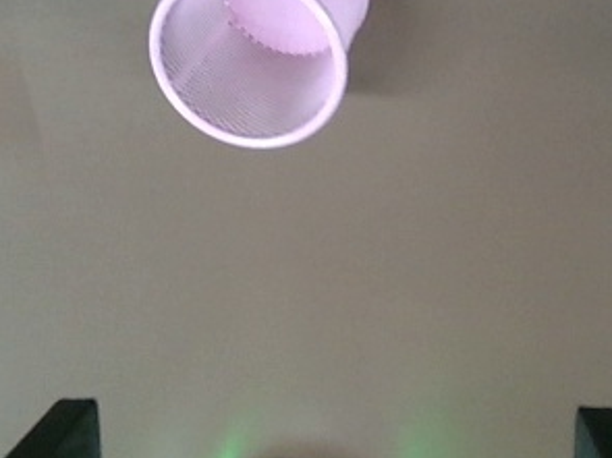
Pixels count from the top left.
Work out how far the surface at (590, 295) is from the camera's viewpoint. Measure in centimeters.
Answer:
51.7 cm
How far away does the surface at (11, 338) sit from the point where this was shot? Measure in centimeters.
Answer:
65.6 cm
How much more depth does the surface at (206, 258) have than the surface at (264, 61)? Measure in centimeters.
Answer:
12.3 cm
Distance of the surface at (177, 347) from the lens? Measure in centimeters.
Answer:
62.4 cm
What distance is the surface at (372, 282) from the camera at? Measure in centimeters.
Answer:
54.9 cm
